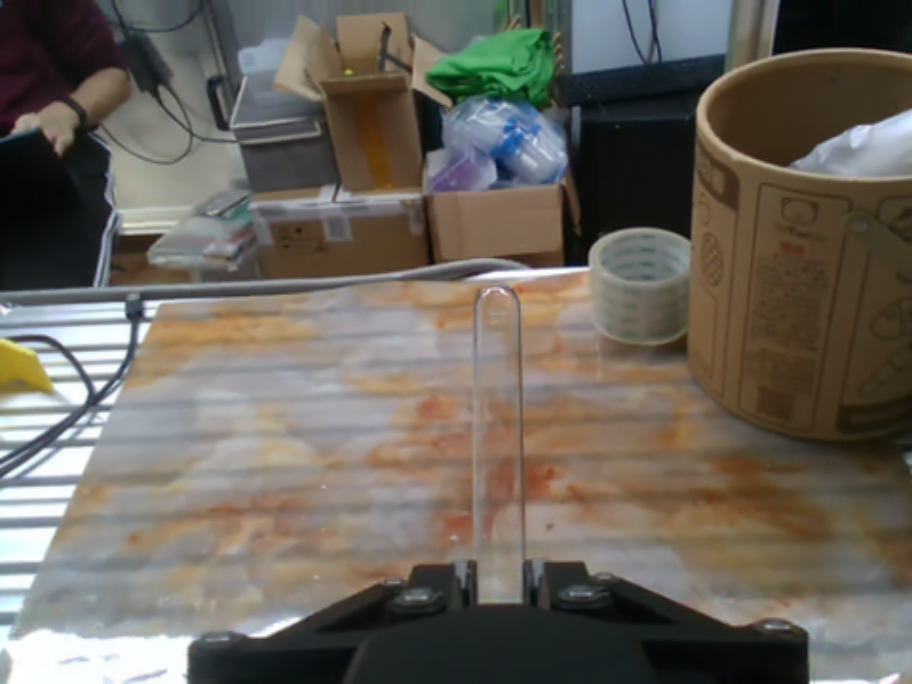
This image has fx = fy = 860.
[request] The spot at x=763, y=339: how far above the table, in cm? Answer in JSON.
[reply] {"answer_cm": 8.5}
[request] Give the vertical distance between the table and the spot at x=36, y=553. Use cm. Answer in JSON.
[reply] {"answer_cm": 0.0}
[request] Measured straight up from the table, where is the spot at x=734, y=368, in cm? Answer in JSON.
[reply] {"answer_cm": 4.7}
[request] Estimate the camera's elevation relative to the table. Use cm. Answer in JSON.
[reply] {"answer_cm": 46.5}
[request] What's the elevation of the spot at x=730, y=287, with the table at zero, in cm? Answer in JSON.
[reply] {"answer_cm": 11.7}
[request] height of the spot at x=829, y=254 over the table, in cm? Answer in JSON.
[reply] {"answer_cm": 16.7}
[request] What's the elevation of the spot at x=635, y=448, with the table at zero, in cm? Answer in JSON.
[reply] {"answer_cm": 0.0}
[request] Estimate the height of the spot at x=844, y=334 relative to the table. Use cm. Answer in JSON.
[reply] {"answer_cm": 10.3}
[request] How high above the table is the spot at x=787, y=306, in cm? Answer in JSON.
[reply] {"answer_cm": 12.0}
